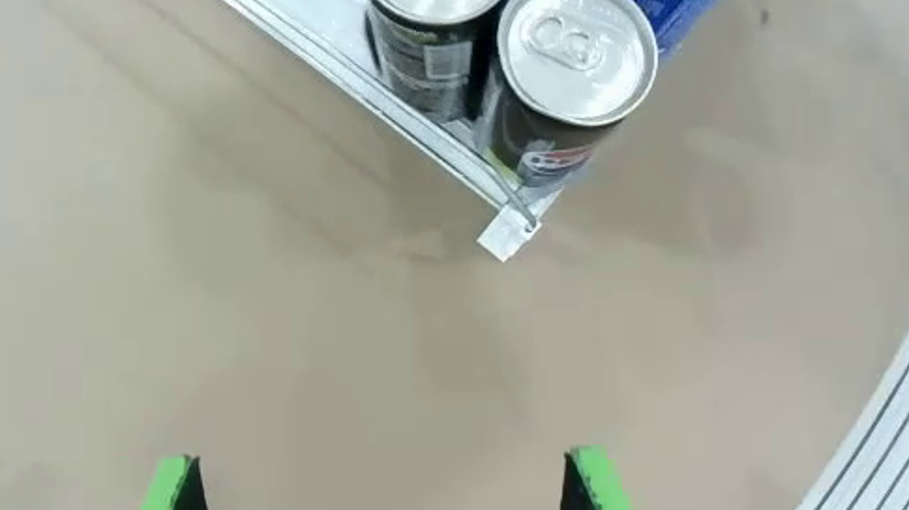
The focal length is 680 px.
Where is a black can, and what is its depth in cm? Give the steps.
Location: (576, 47)
Edge pixels: (499, 28), (616, 125)
Apparent size = √((616 − 499)² + (125 − 28)²) = 152 px
Physical size ≈ 4.8 cm
Distance = focal length × physical size / apparent size = 680 × 4.8 / 152 = 21.5 cm
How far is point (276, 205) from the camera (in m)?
0.333
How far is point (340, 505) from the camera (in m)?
0.322
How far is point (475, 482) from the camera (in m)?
0.320
